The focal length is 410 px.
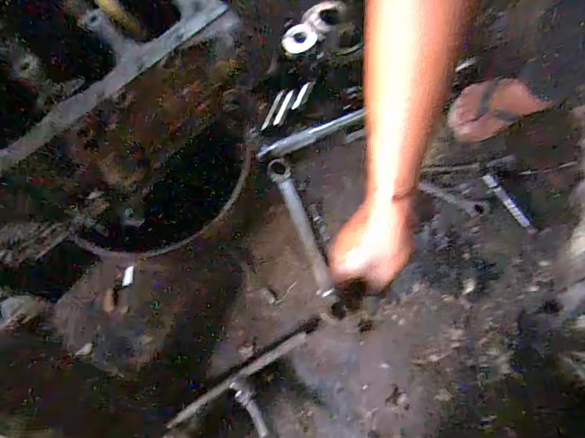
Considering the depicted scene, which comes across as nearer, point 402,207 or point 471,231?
point 402,207

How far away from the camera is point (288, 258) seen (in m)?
0.705

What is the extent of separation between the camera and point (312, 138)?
75.3cm

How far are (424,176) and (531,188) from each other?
0.588 feet

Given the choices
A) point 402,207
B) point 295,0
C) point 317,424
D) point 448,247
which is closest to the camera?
point 402,207

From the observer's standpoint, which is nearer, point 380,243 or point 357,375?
point 380,243

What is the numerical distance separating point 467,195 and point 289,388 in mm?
444

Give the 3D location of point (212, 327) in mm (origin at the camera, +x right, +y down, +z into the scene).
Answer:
(-130, 174, 661)

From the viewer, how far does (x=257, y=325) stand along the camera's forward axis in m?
0.667

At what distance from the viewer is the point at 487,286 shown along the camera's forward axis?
66.8 centimetres

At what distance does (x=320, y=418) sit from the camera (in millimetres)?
616

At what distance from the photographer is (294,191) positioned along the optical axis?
74.6 centimetres

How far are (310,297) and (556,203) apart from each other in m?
0.436

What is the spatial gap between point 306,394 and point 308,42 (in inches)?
25.97

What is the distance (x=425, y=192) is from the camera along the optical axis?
726mm

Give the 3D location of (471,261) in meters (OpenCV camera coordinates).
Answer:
(0.300, 0.071, 0.687)

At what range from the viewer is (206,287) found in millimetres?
675

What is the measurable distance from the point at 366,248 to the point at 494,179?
45.4cm

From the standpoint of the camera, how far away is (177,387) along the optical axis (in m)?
0.623

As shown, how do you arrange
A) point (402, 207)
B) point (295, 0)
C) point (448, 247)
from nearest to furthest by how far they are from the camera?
point (402, 207)
point (448, 247)
point (295, 0)

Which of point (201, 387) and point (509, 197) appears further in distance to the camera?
point (509, 197)

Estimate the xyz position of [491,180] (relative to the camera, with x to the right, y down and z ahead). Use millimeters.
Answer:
(349, -67, 718)

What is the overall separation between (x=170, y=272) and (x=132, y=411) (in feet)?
0.679
